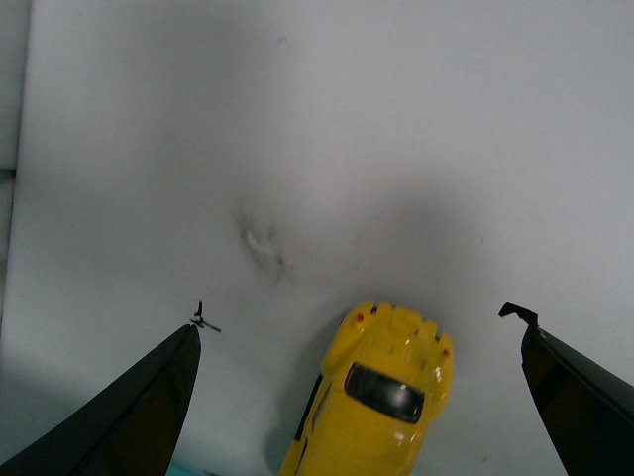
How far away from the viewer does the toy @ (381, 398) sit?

12 centimeters

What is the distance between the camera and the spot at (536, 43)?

13 centimeters

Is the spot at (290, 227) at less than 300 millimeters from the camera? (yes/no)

Yes

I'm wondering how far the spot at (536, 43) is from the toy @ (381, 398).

12 centimeters

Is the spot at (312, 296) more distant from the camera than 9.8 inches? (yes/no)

No

